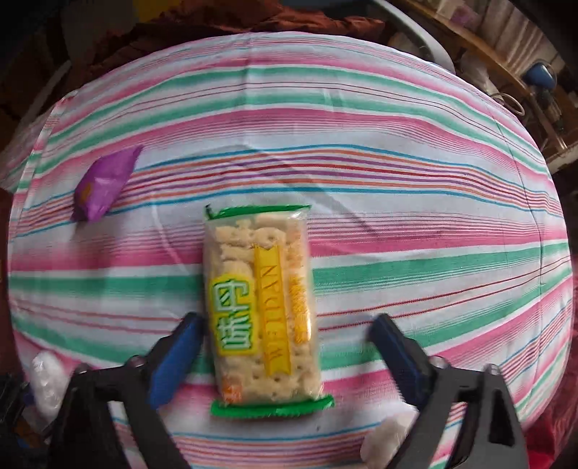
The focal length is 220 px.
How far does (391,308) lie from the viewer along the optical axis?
11.6cm

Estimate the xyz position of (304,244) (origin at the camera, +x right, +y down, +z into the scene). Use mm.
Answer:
(8, -4, 108)

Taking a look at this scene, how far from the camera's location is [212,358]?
0.107m

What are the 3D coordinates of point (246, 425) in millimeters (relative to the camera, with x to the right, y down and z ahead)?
(-24, 100, 98)

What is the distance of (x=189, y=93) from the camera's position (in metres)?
0.142

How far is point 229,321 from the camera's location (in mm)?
93

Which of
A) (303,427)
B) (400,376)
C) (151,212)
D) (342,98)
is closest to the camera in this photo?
(400,376)

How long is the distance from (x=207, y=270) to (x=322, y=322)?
0.065 m

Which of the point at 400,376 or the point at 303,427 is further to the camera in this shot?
the point at 303,427

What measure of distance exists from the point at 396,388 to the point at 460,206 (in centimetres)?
13.9

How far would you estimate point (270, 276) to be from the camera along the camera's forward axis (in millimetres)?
100

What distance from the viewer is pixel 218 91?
0.142 meters

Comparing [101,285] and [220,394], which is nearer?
[220,394]

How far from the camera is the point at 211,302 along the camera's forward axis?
96mm

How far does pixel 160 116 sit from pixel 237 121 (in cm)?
7.2

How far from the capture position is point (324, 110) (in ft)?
0.462

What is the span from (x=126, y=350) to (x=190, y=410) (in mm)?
56

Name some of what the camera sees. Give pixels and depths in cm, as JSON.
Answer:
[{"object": "green-edged cracker packet", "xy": [260, 306], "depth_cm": 9.6}]
